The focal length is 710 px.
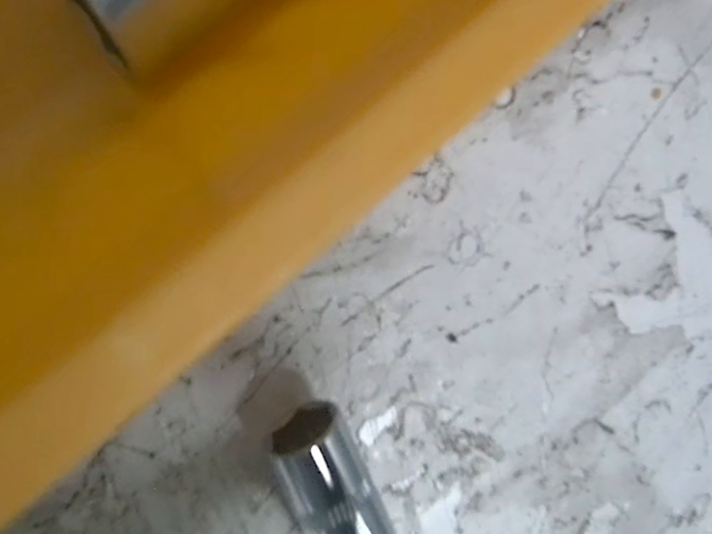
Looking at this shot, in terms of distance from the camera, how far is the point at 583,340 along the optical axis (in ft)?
0.465

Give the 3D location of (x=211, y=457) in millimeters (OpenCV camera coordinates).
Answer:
(-24, 28, 115)

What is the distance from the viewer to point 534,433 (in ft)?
0.461

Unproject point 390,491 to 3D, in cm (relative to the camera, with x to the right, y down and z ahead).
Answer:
(0.5, 3.6, 12.9)

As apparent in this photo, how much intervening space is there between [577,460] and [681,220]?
0.157 feet

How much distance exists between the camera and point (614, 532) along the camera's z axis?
15.3 centimetres

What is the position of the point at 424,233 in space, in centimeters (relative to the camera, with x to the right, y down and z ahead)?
(1.1, -0.6, 12.3)

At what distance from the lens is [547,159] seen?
5.16 inches

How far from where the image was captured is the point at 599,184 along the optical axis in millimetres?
137

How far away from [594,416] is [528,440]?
0.015 m

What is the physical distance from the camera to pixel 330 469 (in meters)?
0.115

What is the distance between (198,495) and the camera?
0.377 feet

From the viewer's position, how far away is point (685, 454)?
15.9 centimetres

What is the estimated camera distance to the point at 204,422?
0.371ft
